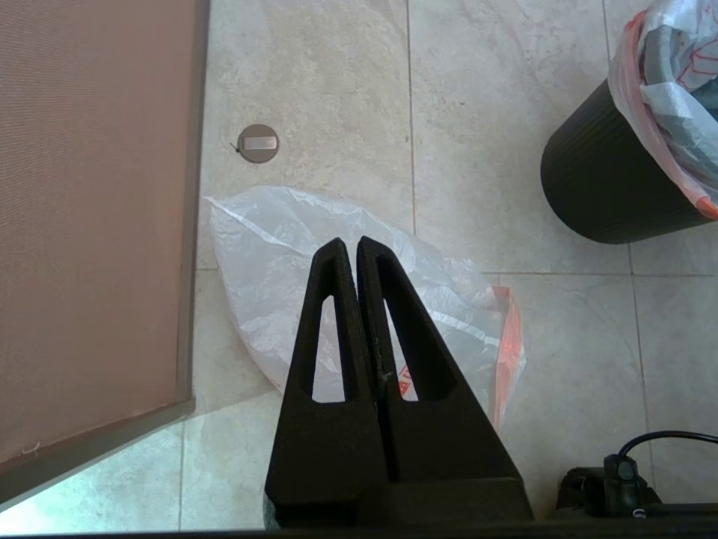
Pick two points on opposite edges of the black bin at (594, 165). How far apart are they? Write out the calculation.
Physical span ≈ 18.0 cm
Endpoints: (563, 124), (648, 237)
Span in pixels = √((648 - 563)² + (237 - 124)²) = 141 px
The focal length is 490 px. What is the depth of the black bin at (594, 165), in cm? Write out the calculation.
Distance from the camera = focal length · physical span / span in pixels = 490 · 18.0 / 141 = 62.6 cm
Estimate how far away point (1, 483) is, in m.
0.279
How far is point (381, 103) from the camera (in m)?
0.729
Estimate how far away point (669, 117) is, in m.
0.421
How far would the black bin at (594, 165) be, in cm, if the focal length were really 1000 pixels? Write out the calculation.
Distance from the camera = focal length · physical span / span in pixels = 1000 · 18.0 / 141 = 127.7 cm
